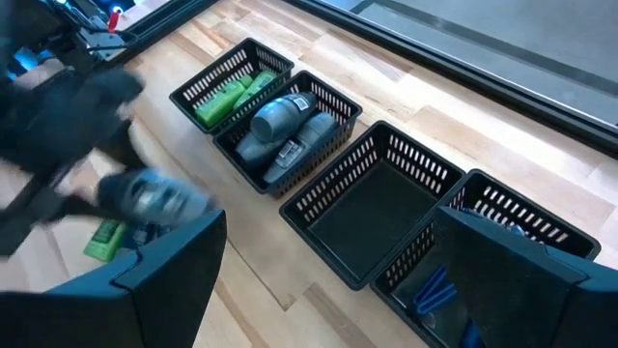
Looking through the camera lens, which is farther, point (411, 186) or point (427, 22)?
point (427, 22)

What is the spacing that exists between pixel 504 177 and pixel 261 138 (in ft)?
0.914

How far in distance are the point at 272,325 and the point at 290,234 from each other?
3.80 inches

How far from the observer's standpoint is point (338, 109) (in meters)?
0.403

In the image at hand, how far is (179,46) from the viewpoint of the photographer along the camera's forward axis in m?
0.605

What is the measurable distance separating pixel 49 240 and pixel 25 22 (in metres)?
0.329

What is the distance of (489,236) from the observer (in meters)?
0.080

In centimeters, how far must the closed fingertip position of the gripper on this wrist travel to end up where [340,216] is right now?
25.2

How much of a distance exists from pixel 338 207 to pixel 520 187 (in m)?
0.200

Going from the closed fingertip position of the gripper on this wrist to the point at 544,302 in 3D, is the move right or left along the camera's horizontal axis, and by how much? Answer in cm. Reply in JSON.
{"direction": "right", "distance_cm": 3.8}

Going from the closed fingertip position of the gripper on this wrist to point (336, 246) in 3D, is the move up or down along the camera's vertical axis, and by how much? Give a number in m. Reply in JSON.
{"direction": "down", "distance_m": 0.061}

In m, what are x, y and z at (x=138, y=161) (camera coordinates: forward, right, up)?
(0.313, -0.168, 0.011)

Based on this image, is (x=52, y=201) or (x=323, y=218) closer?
(x=52, y=201)

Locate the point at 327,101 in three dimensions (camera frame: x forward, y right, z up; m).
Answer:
(0.409, 0.027, 0.093)

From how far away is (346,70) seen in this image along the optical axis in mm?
483

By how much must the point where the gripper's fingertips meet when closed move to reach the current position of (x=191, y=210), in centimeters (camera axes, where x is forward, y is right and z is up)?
(19.2, -12.1, -1.7)

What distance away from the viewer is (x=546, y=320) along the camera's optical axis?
0.064 meters

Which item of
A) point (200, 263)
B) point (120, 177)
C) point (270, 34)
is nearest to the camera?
point (200, 263)

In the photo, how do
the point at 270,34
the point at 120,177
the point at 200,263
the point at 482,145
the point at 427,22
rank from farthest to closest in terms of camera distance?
the point at 427,22
the point at 270,34
the point at 482,145
the point at 120,177
the point at 200,263

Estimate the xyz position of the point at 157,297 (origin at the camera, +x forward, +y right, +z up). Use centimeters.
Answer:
(6.6, -3.1, -2.6)

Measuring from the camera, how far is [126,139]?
0.297 metres

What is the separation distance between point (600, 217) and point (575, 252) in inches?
3.18

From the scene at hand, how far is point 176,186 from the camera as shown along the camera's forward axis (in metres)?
0.302

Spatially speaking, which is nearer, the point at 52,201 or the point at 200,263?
the point at 200,263

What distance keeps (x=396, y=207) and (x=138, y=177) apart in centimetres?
26.6

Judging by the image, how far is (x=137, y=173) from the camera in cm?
30.3

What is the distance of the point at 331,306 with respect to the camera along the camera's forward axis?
0.315 metres
